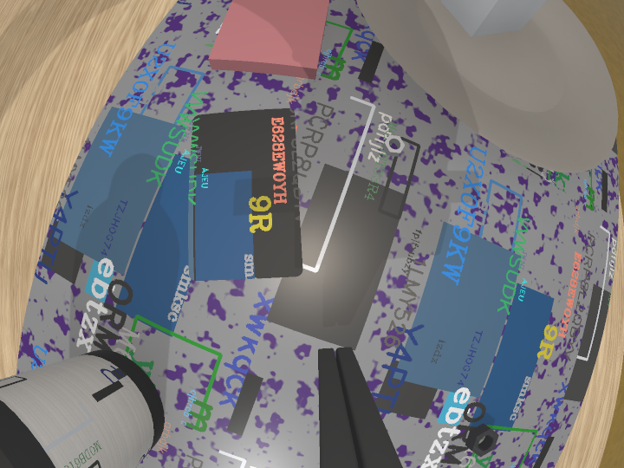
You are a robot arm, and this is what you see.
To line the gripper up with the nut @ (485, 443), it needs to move 9.0cm to the right.
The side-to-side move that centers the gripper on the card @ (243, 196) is 4.0cm to the left.
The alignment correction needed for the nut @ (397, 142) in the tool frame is 3.7cm to the right and 8.8cm up.
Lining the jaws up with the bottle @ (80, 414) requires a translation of 8.9cm to the left and 0.3cm down.
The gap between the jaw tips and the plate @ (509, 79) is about 20.4cm.
